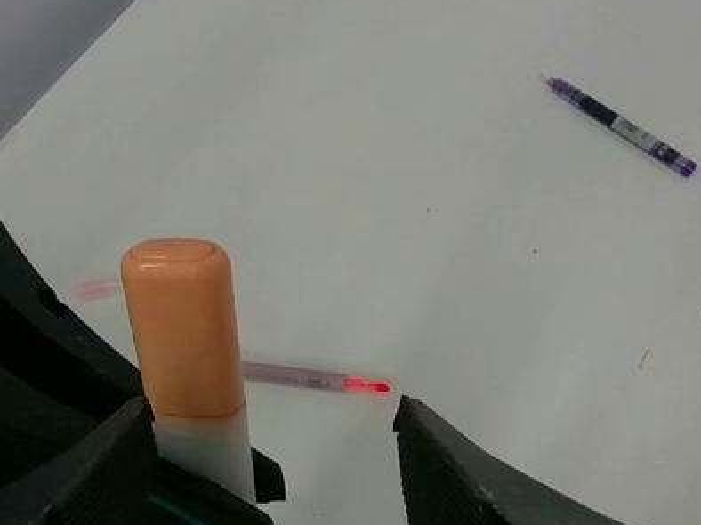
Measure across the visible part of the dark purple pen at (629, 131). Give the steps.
Real span: about 12.1 cm
Edges: (544, 76), (693, 172)
Apparent span = sqrt((693 - 544)^2 + (172 - 76)^2) = 177 px
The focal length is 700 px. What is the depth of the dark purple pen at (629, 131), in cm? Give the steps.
Distance = focal length * real span / apparent span = 700 * 12.1 / 177 = 47.9 cm
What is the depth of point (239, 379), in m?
0.161
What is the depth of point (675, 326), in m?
0.393
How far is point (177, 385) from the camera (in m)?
0.157
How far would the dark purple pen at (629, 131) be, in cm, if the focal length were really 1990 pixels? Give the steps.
Distance = focal length * real span / apparent span = 1990 * 12.1 / 177 = 136.0 cm
